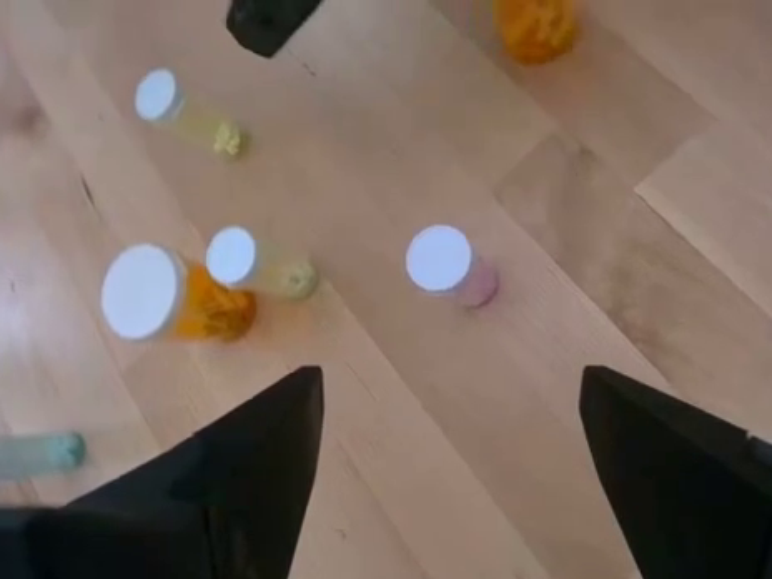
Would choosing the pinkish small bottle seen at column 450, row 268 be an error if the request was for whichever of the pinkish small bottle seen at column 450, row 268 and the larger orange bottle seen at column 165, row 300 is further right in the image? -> no
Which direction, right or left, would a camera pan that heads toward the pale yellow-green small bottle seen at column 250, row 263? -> left
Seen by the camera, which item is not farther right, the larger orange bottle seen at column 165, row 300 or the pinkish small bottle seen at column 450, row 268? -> the larger orange bottle
